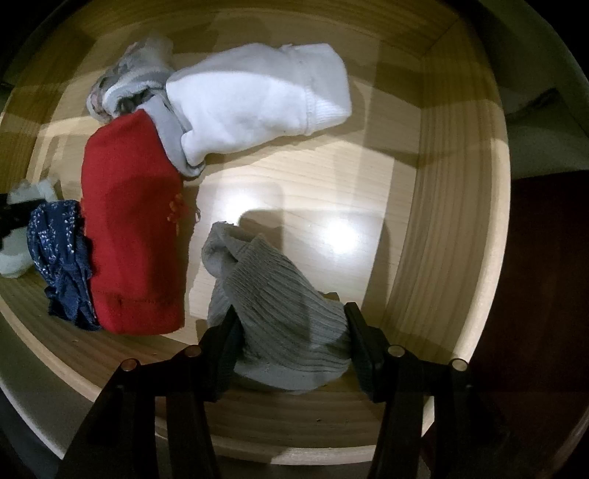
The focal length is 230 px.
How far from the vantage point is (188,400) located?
0.177 feet

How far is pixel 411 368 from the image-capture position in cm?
6.5

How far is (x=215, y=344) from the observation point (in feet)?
0.266

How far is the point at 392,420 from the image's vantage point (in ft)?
0.152

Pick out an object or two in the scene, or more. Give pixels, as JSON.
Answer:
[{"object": "open drawer", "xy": [460, 221]}]
